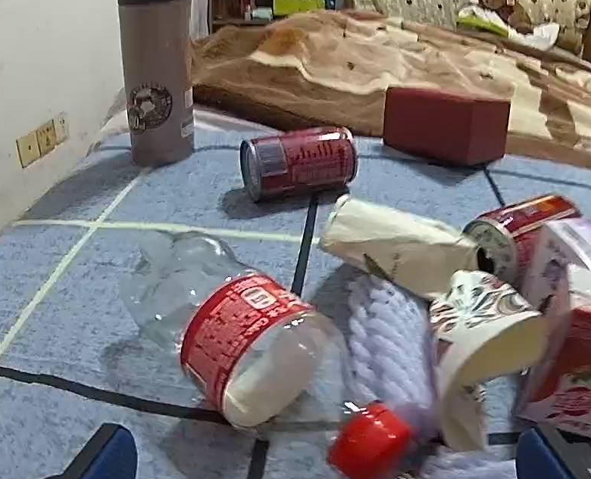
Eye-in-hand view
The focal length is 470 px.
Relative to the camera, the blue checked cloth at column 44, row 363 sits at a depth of 22 cm.
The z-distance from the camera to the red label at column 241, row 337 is 17 cm.
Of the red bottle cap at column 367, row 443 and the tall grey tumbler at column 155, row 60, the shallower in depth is the red bottle cap.
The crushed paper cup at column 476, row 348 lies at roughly 15 cm from the camera.
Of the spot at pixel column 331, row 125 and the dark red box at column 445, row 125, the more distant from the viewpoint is the spot at pixel column 331, row 125.
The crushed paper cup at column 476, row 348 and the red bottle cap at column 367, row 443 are 5 cm apart.
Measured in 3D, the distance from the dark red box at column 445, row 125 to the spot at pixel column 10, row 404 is 40 cm.
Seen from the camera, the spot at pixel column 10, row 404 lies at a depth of 19 cm.
